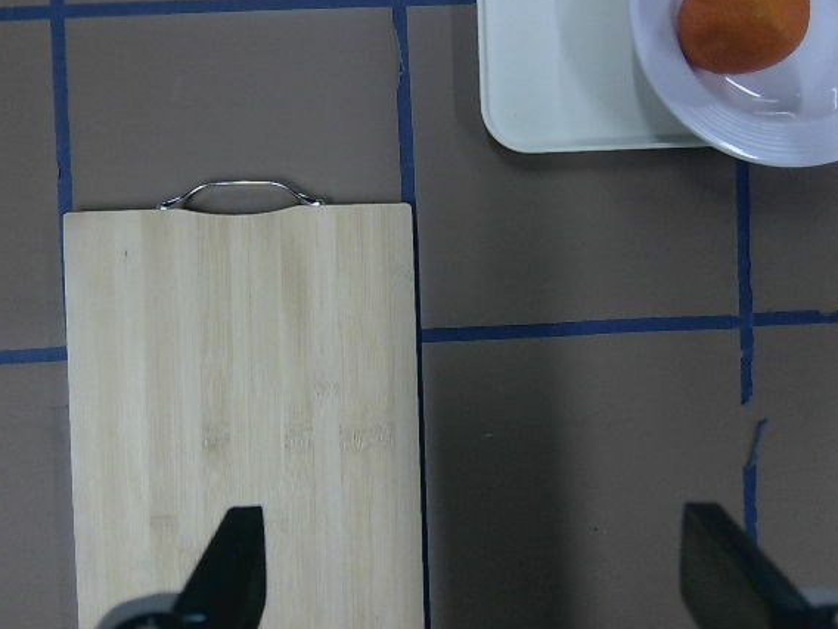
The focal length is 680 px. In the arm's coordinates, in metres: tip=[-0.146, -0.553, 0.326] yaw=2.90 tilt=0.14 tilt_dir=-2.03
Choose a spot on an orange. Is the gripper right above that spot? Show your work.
Orange: at (745, 9)
Where the gripper would land: (422, 369)
Gap right in the image ≈ 0.198 m
Gap up in the image ≈ 0.221 m
Image right, in the arm's axes = (cos(yaw), sin(yaw)) = (cos(2.90), sin(2.90)) = (-0.971, 0.239)
Image up, in the arm's axes = (-sin(yaw), cos(yaw)) = (-0.239, -0.971)
Move = gap right * image right + gap up * image up = 0.198 * (-0.971, 0.239) + 0.221 * (-0.239, -0.971) = (-0.245, -0.167) m
New position = tip + move = (-0.146, -0.553) + (-0.245, -0.167) = (-0.391, -0.720) m
Distance to move = sqrt((-0.245)^2 + (-0.167)^2) = 0.297 m
Lined up (within 0.02 m)? 0.297 >= 0.02, so no
